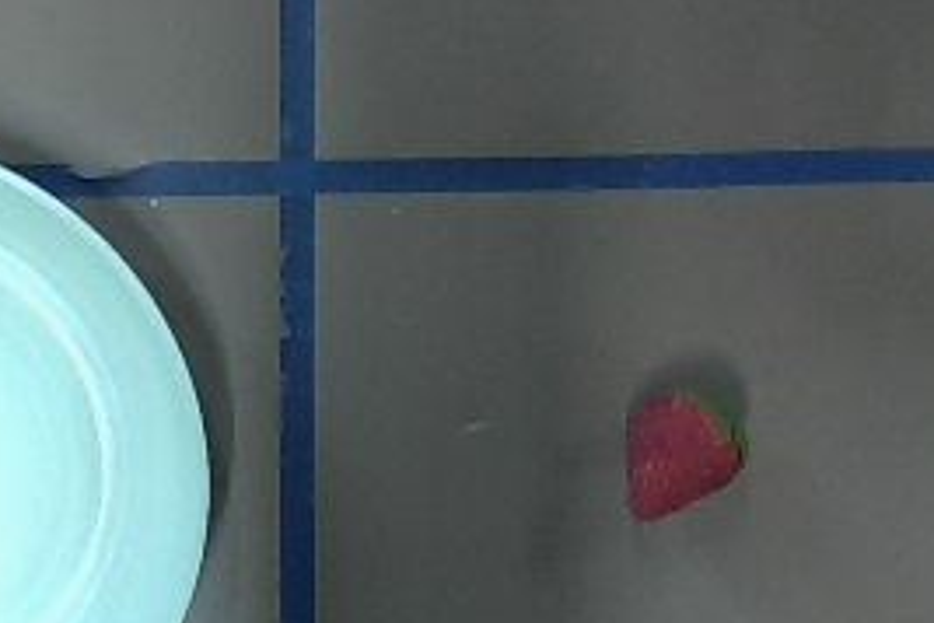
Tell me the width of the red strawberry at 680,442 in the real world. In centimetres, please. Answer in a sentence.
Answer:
A gripper closing on the red strawberry at 680,442 needs an opening of about 3.3cm.
